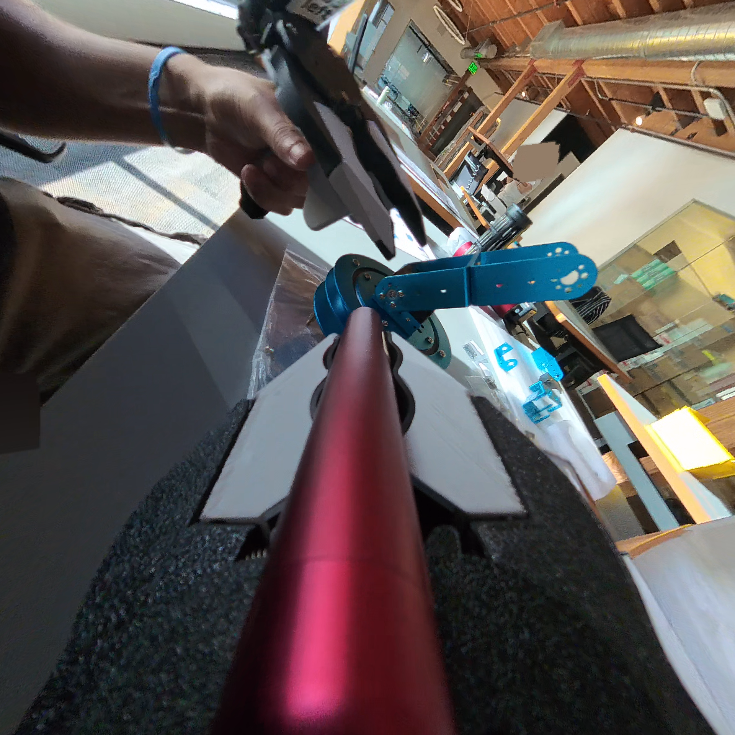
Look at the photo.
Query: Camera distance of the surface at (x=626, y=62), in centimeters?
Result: 401.0 cm.
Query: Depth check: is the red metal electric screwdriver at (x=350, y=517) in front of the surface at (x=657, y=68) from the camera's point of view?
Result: Yes.
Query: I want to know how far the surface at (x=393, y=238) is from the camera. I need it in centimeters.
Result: 21.1 cm.
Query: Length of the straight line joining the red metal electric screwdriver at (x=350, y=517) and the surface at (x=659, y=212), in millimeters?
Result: 6400 mm.
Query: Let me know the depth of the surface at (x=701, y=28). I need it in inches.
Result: 109.9 in.
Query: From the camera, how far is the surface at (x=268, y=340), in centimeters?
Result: 24.6 cm.
